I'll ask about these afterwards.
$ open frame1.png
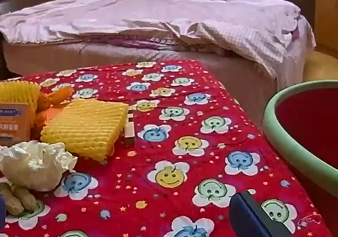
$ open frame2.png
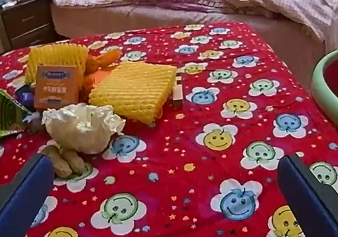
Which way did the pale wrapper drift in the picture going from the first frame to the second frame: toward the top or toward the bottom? toward the top
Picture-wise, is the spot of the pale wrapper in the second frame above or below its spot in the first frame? above
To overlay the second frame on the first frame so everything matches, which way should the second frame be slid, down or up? down
